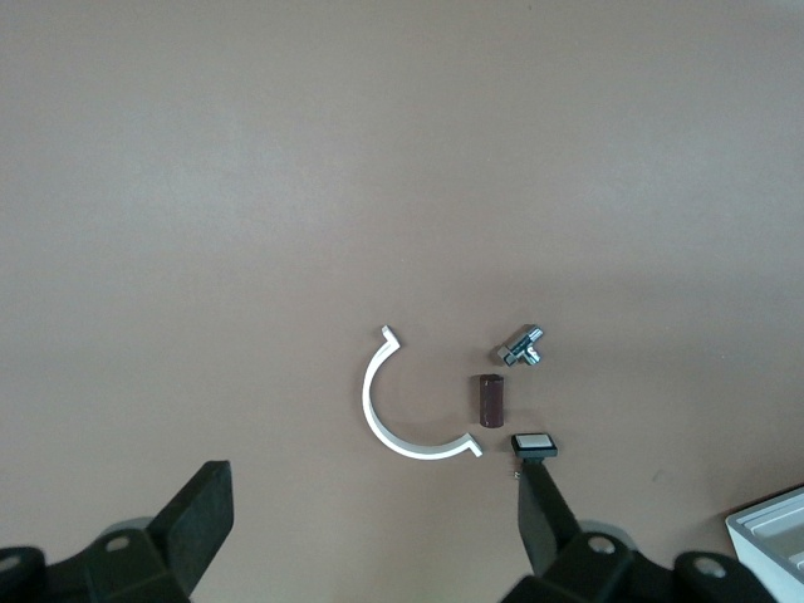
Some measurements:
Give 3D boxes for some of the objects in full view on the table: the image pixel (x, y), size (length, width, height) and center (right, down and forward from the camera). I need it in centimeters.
1. dark brown cylinder: [491, 386]; [6.0, 2.5, 3.0]; [10.7, 12.0, 60.0] cm
2. white curved plastic part: [466, 441]; [19.7, 9.3, 2.2]; [0.7, 13.5, 60.4] cm

